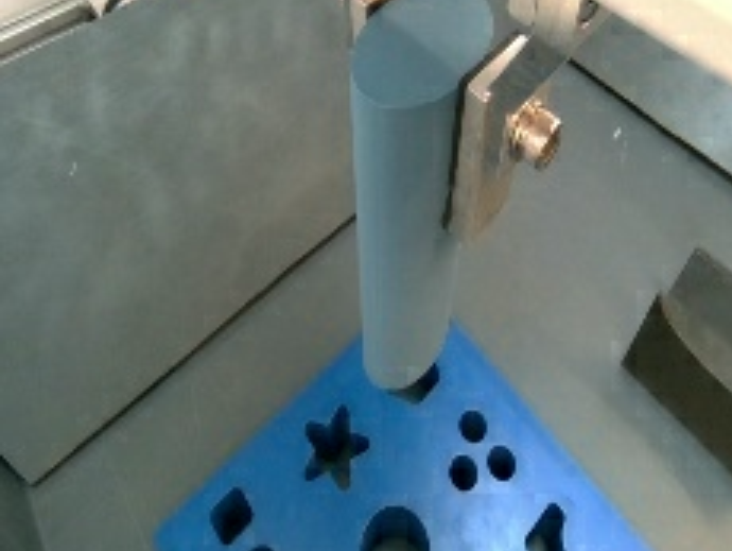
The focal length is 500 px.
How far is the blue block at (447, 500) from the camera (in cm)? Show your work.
True size ≈ 26.9 cm
Opposite edges: (189, 500), (606, 500)
Size in the image = 606 - 189 = 417 px
Distance = focal length × true size / size in the image = 500 × 26.9 / 417 = 32.3 cm
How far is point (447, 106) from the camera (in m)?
0.12
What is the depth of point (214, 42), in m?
0.42
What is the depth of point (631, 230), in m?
0.50
